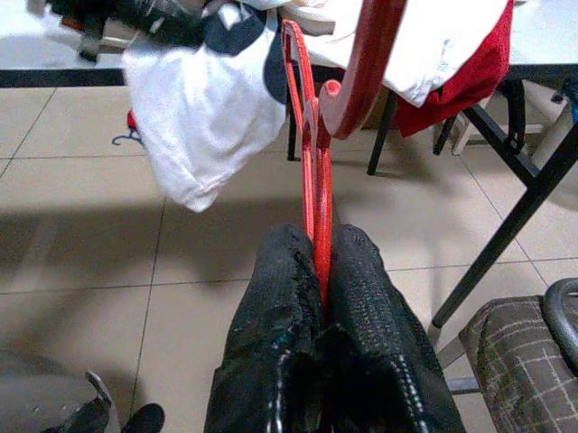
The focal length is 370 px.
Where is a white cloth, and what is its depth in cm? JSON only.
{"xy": [205, 108], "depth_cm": 32.1}
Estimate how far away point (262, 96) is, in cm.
32.3
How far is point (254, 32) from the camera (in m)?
0.299
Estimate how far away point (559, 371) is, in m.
0.446
